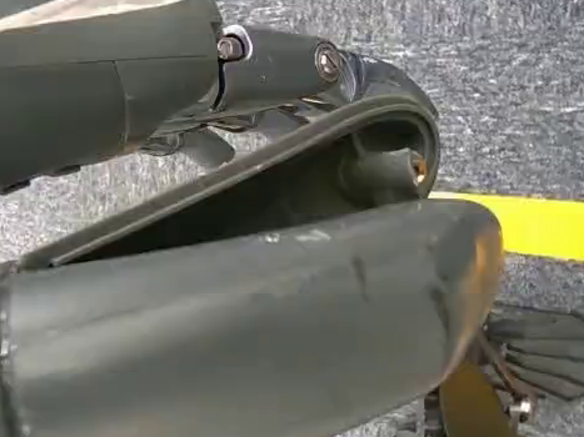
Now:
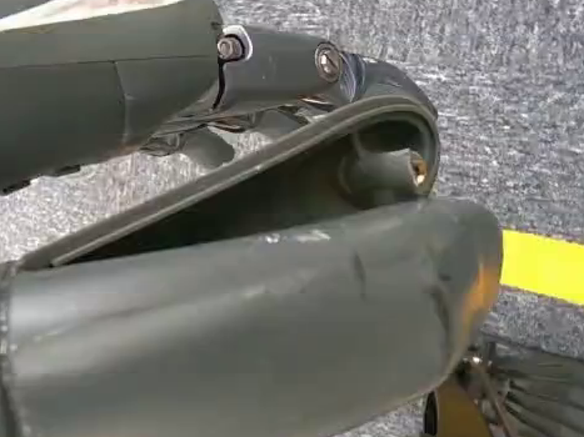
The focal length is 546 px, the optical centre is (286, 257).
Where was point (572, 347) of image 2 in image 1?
[564, 303]
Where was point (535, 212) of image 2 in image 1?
[514, 175]
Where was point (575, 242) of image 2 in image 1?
[555, 199]
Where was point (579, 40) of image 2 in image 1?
[537, 1]
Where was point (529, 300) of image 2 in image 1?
[517, 261]
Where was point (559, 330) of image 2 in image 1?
[550, 287]
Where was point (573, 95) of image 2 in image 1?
[537, 55]
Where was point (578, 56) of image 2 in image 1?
[538, 17]
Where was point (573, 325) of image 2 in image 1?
[562, 281]
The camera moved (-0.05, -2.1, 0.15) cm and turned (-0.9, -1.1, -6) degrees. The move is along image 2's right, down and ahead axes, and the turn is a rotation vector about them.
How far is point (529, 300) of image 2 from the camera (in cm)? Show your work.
Same point in image 1: (517, 261)
Lens distortion: small
With the camera's turn undone = (517, 261) rotated by (0.9, 1.1, 6) degrees = (528, 277)
Parallax in y = 277 - 300 = -23 px
Pixels from centre = 277 - 257 = 20 px
Depth = (focal length * move down - pixels from centre * move ahead) / parallax = (546 * (-2.1) - 20 * 0.15) / (-23) = (-1146.6 - 3) / (-23) = -1149.6 / (-23) = 50.0 cm
